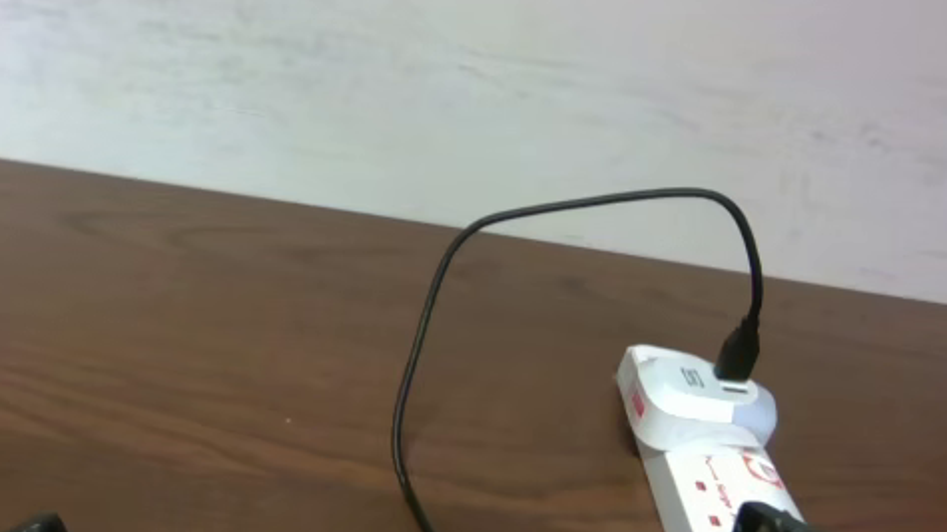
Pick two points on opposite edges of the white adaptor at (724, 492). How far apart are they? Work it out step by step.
Real size ≈ 6.3 cm
Edge pixels: (660, 513), (778, 475)
Apparent size = √((778 − 660)² + (513 − 475)²) = 124 px
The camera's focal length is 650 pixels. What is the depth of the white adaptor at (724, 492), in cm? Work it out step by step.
Distance = focal length × real size ÷ apparent size = 650 × 6.3 ÷ 124 = 33.0 cm
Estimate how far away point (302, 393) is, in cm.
38.1
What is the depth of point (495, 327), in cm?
46.5
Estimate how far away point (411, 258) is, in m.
0.548
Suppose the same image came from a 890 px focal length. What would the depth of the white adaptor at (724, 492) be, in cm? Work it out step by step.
Distance = focal length × real size ÷ apparent size = 890 × 6.3 ÷ 124 = 45.2 cm
